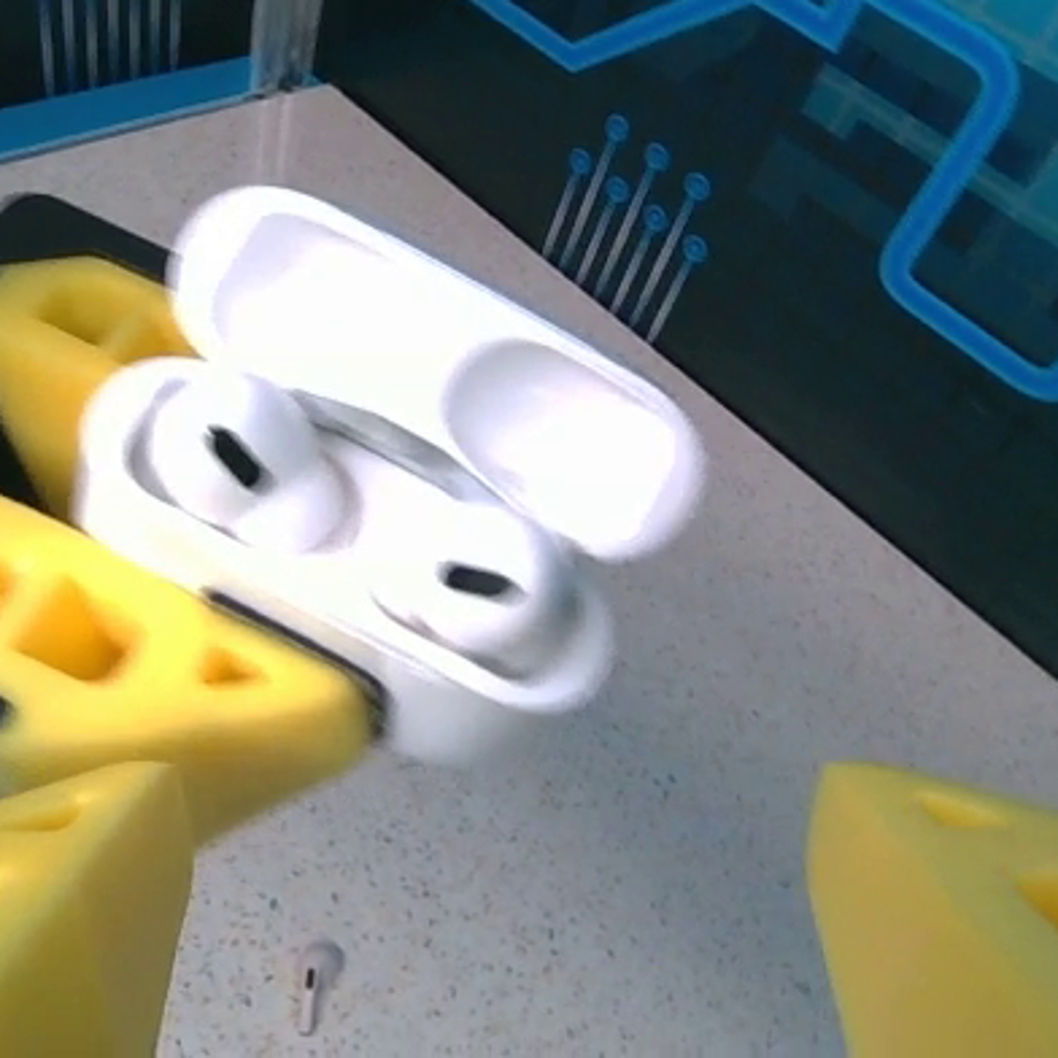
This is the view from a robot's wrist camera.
Operator: Okay, and how long is the small white earbud at [236, 457]?
[A] 9.8 centimeters
[B] 4.7 centimeters
[C] 1.0 centimeters
[D] 2.2 centimeters
Robot: D
Operator: How far away from the viewer does the small white earbud at [236, 457] sit?
[A] 20.1 centimeters
[B] 10.6 centimeters
[C] 5.6 centimeters
Robot: B
Operator: How wide should I open the fingers to get around the small white earbud at [236, 457]? (Unit: centimetres)
Robot: 1.5 centimeters
